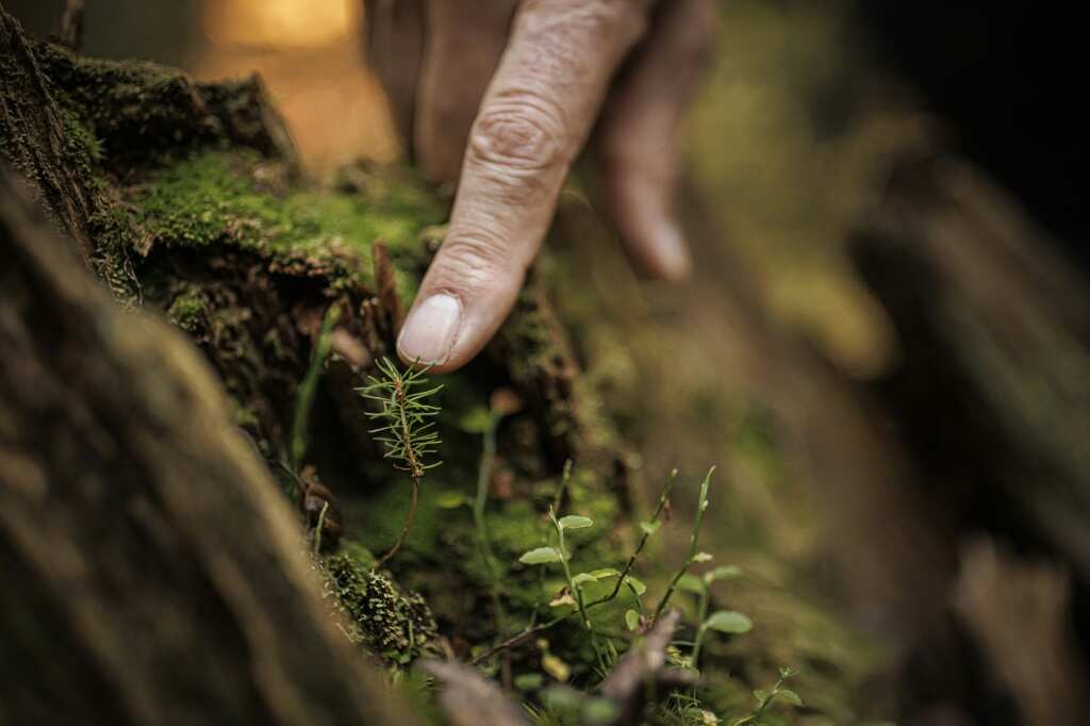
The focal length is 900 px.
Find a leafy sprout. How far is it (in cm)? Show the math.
Location: (405, 429)
Opposite edges: (390, 360), (400, 547)
Apparent span = √((400 - 390)² + (547 - 360)²) = 187 px
True span ≈ 4.0 cm
Distance from the camera = focal length · true span / apparent span = 900 · 4.0 / 187 = 19.3 cm
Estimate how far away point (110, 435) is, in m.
0.136
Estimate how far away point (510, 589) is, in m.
0.219
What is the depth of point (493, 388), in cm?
25.5
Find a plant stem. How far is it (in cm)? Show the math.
Location: (480, 516)
Opposite edges: (489, 418), (497, 634)
Apparent span = √((497 - 489)² + (634 - 418)²) = 216 px
True span ≈ 5.2 cm
Distance from the camera = focal length · true span / apparent span = 900 · 5.2 / 216 = 21.7 cm
